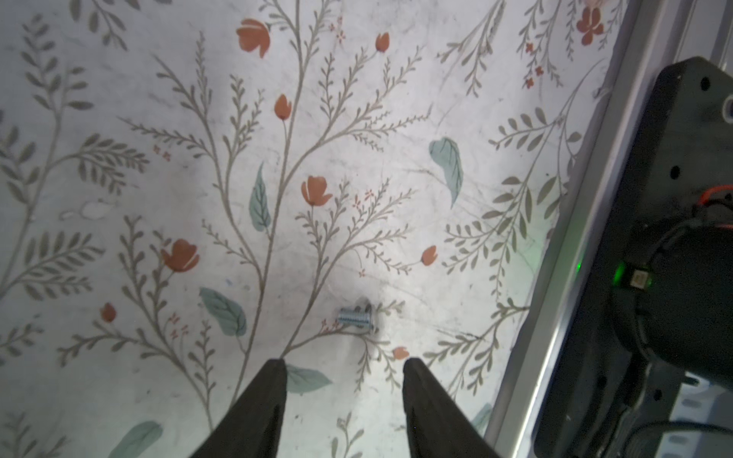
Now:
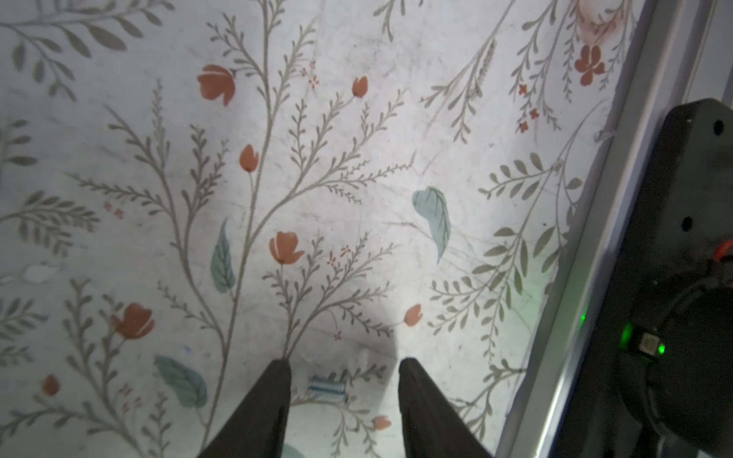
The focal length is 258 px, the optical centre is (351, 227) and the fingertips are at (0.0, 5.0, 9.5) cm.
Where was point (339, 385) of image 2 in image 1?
[364, 317]
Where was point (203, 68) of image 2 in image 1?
[241, 22]
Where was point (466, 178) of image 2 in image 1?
[477, 129]
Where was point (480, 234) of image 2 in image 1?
[489, 182]
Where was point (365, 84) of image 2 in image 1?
[387, 40]
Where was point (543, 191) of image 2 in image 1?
[547, 143]
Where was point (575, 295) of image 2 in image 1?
[574, 241]
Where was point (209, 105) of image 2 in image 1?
[247, 57]
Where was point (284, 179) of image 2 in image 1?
[314, 128]
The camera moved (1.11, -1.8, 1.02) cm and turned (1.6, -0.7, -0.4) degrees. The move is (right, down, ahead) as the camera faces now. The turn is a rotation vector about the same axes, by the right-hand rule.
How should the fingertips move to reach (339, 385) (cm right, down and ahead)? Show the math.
Same point in image 1: (364, 317)
Lens distortion: small
Corrected for the turn = (364, 317) rotated by (-1.6, 0.7, 0.4) degrees = (367, 325)
Shift in y = 325 - 385 = -60 px
Pixels from centre = 325 - 227 = 98 px
Depth = (focal length * move down - pixels from centre * move ahead) / shift = (258 * (-1.8) - 98 * 1.02) / (-60) = (-464.4 - 99.96) / (-60) = -564.36 / (-60) = 9.4 cm
Right of the camera ≈ -0.4 cm
Down from the camera ≈ 5.4 cm
From the fingertips = (right, down, depth) - fingertips = (-0.4, 5.4, 9.4) - (0.0, 5.0, 9.5) = (-0.4, 0.4, -0.1) cm
Between the fingers? yes
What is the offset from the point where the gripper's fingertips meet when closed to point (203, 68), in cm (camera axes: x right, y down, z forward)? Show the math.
Same point in image 1: (241, 22)
Lens distortion: small
Corrected for the turn = (241, 22) rotated by (-1.6, 0.7, 0.4) degrees = (248, 34)
Shift in x = 248 - 203 = 45 px
Pixels from centre = 248 - 351 = -103 px
Depth = (focal length * move right - pixels from centre * move ahead) / shift = (258 * 1.11 - (-103) * 1.02) / 45 = (286.38 - (-105.06)) / 45 = 391.44 / 45 = 8.7 cm
Right of the camera ≈ -5.0 cm
Down from the camera ≈ -5.0 cm
From the fingertips = (right, down, depth) - fingertips = (-5.0, -5.0, 8.7) - (0.0, 5.0, 9.5) = (-5.0, -10.0, -0.8) cm
Between the fingers? no
